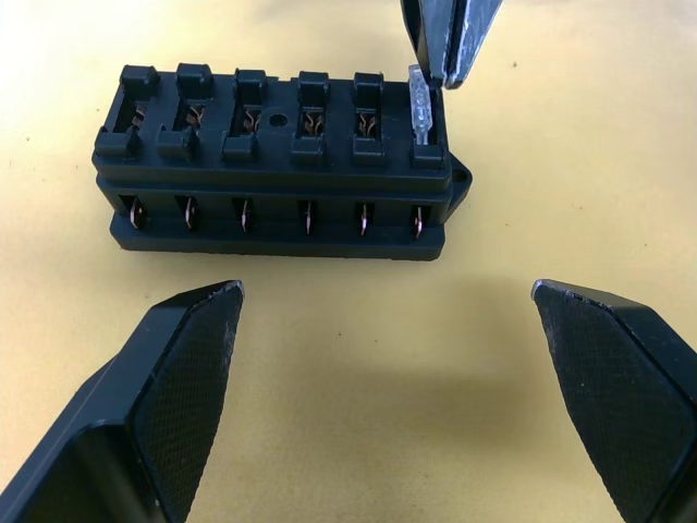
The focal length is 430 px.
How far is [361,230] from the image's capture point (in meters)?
0.115

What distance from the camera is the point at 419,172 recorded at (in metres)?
0.104

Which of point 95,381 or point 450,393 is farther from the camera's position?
point 450,393

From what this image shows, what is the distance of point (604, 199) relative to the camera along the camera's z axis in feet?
0.435

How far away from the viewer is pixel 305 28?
168 mm

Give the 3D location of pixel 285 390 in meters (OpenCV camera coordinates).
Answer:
(-0.015, 0.032, 0.104)

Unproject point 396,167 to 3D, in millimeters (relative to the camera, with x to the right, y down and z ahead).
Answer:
(12, -22, 104)

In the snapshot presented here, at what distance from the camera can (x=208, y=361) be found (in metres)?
0.078

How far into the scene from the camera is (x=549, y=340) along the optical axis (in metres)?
0.093

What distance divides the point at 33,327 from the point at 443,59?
11.8 cm

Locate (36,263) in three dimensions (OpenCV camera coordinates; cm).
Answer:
(-8.7, 0.2, 11.8)

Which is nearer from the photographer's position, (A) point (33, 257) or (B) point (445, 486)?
(B) point (445, 486)

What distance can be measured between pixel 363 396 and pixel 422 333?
0.022 metres

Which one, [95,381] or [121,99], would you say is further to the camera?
[121,99]

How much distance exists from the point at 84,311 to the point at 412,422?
3.51 inches

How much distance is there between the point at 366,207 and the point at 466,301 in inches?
1.47

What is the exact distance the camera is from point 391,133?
109mm

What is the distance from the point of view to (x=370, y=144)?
10.2 centimetres

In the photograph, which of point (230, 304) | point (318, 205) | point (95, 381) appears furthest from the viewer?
point (318, 205)

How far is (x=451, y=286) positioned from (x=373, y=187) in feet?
0.117

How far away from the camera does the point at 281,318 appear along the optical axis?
113mm

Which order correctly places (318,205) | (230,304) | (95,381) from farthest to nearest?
(318,205) → (230,304) → (95,381)
